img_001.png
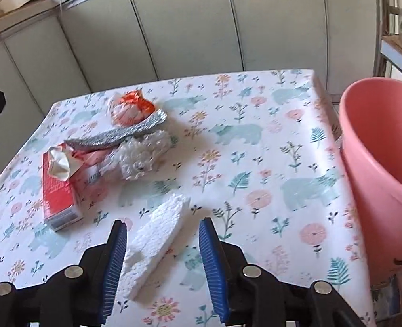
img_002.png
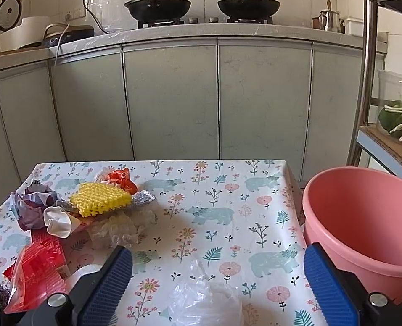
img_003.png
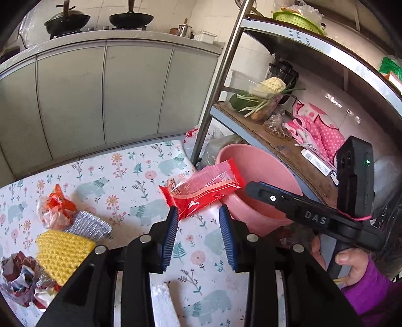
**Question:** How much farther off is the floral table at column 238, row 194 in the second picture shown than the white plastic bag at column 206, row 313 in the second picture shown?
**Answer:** 22.6 cm

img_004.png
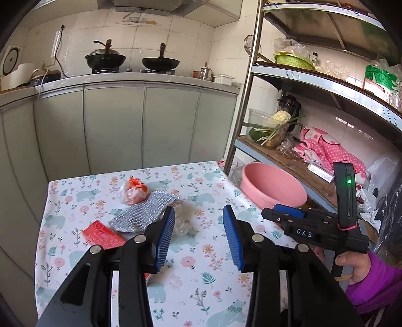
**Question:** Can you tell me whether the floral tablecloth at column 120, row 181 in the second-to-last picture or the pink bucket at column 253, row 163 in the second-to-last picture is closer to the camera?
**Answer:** The floral tablecloth

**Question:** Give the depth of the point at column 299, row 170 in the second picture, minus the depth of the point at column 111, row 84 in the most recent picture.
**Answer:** 47.7 cm

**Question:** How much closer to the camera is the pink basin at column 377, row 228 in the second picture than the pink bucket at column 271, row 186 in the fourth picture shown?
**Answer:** 17.6 cm

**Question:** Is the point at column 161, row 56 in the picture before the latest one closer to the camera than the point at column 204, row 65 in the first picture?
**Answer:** Yes

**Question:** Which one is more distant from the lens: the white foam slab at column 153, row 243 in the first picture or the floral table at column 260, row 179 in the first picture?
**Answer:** The floral table

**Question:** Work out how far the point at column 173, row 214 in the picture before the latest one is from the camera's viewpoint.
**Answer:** 10.9 cm

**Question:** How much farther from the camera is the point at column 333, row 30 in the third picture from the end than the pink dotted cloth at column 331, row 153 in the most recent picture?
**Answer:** 53.6 cm

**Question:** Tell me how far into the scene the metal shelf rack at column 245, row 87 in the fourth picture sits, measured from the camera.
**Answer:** 65.1 cm

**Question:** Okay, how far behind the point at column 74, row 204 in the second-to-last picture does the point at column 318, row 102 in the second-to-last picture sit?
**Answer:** 36.6 cm

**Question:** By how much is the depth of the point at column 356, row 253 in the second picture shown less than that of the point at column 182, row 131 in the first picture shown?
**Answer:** 10.7 cm

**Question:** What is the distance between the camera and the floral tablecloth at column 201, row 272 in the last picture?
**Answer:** 20.8 cm

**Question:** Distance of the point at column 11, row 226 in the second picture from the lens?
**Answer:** 32.8 cm

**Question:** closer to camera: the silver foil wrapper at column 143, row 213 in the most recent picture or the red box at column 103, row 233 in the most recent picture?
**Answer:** The red box

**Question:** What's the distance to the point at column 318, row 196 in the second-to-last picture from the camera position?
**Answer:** 34.0 cm

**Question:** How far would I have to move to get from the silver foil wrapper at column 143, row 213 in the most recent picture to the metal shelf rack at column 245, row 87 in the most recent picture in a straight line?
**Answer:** 69.9 cm

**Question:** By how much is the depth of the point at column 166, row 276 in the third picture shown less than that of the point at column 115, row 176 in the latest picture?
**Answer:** 19.8 cm

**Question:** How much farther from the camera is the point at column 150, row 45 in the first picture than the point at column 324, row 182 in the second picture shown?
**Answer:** 61.4 cm

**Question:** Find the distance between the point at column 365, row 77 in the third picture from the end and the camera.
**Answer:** 54.2 cm

